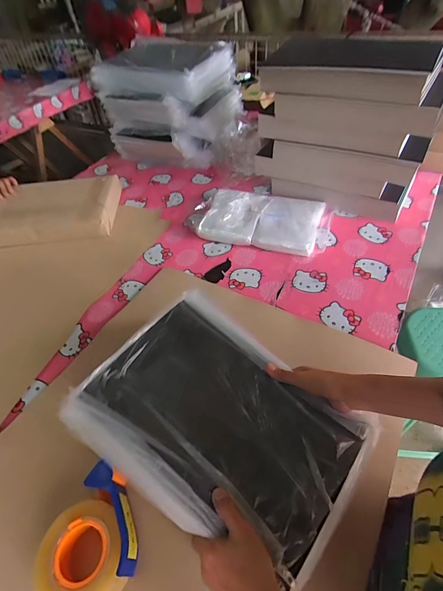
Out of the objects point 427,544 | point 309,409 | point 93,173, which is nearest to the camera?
point 427,544

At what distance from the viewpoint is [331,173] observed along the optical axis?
92.7cm

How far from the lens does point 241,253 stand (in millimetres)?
893

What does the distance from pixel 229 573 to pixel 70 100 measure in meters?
2.740

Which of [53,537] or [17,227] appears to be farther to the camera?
[17,227]

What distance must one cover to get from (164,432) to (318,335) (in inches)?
15.35

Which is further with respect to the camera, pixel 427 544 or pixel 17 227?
pixel 17 227

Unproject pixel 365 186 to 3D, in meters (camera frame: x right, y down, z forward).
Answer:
(0.401, -0.303, 0.905)

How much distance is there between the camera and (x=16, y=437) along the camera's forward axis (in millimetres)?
601

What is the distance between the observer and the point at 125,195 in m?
1.164

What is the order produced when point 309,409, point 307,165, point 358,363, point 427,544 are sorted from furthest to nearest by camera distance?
point 307,165, point 358,363, point 309,409, point 427,544

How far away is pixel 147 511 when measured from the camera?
1.626ft

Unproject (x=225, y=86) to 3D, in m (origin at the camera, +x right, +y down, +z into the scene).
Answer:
(0.015, -0.761, 1.180)

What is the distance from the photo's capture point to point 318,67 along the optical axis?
0.740m

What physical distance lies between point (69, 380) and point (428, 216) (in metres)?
1.042

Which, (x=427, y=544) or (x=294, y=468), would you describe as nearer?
(x=427, y=544)

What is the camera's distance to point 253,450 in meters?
0.457

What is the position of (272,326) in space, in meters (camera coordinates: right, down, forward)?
(0.113, 0.069, 0.721)

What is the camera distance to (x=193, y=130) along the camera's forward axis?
1104mm

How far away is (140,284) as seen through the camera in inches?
33.39

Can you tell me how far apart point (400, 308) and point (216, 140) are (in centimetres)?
82.9

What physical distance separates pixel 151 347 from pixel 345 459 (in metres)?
0.336

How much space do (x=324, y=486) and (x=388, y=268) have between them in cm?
58.4
